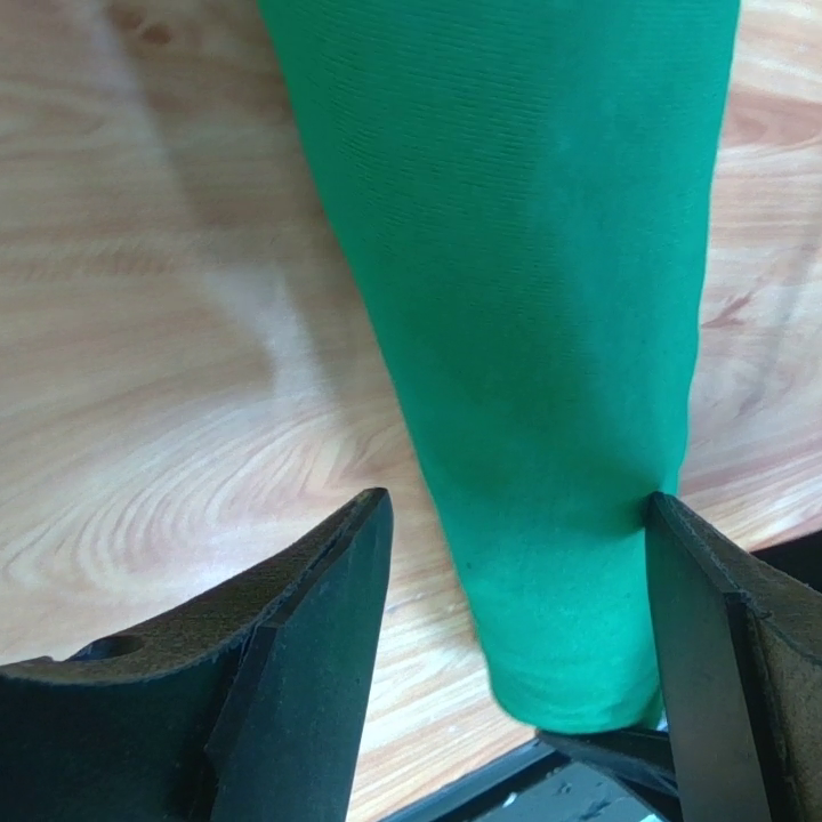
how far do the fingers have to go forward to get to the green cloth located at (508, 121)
0.021 meters
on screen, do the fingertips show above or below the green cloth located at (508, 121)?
Below
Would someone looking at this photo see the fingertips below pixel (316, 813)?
No
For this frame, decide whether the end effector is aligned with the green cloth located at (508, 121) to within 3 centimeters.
No
